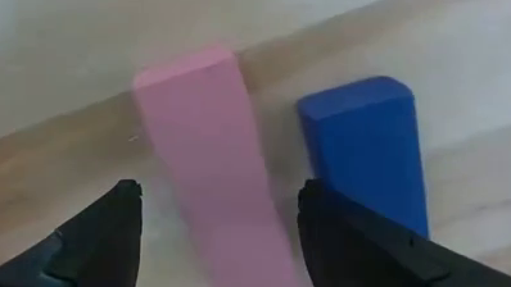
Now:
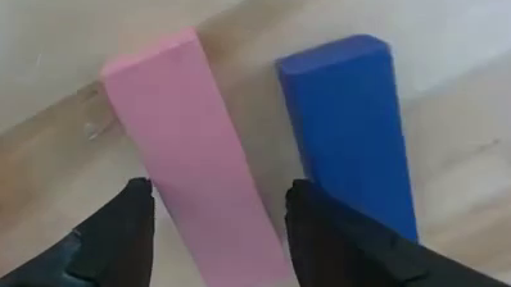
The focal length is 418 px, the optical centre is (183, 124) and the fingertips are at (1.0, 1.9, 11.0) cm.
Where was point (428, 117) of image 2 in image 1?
[451, 168]
